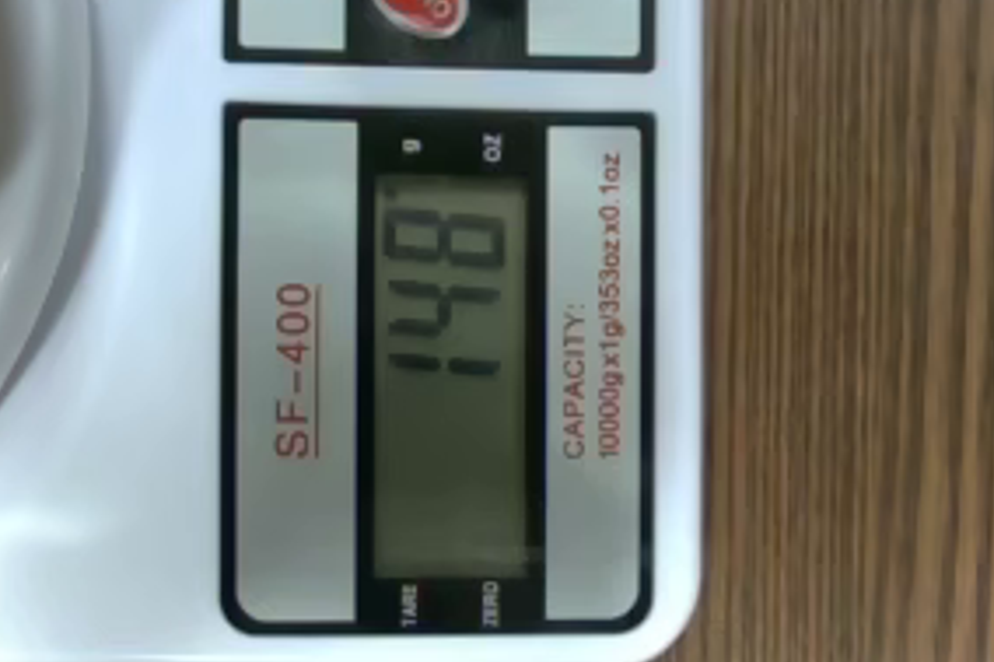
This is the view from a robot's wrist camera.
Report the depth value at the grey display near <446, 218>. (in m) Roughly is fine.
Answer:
Approx. 0.15 m
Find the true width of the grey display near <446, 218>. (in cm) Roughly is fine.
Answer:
Approx. 2 cm
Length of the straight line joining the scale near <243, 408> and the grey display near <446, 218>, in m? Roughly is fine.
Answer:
Approx. 0.04 m
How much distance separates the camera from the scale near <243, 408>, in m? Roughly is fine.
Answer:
Approx. 0.15 m
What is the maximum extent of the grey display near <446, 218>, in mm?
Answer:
Approx. 51 mm
